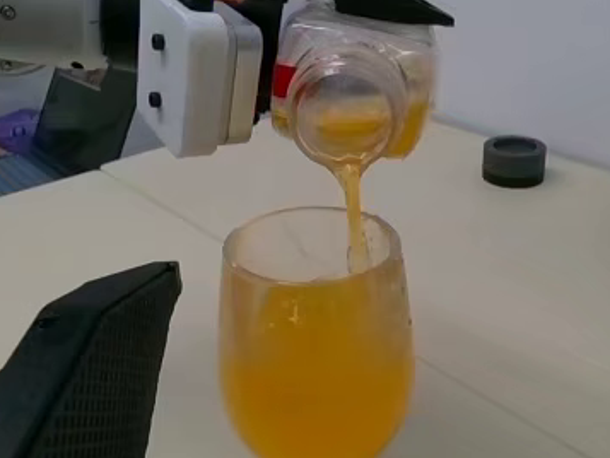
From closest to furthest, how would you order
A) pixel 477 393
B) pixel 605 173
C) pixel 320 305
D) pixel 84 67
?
pixel 320 305, pixel 84 67, pixel 477 393, pixel 605 173

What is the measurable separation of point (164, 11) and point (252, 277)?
0.091 metres

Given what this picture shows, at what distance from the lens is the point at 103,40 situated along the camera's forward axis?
0.271 m

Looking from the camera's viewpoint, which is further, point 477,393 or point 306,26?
point 477,393

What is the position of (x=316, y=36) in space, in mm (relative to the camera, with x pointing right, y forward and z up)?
(4, 236, 67)

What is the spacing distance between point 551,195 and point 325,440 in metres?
0.478

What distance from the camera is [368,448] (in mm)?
218

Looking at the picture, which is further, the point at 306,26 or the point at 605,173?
the point at 605,173

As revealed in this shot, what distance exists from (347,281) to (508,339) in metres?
0.270

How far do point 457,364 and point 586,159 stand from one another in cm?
37.9

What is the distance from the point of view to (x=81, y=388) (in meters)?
0.069

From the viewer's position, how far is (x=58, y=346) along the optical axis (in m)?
0.071

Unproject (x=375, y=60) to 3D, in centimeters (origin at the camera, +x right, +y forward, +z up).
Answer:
(2.4, 22.5, 5.6)

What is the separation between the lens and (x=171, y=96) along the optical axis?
22.3 cm

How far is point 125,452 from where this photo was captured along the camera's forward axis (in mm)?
80

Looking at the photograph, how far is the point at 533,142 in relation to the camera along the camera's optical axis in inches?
25.92

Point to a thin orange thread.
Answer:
(356, 211)

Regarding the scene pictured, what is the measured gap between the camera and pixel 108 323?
0.249 ft
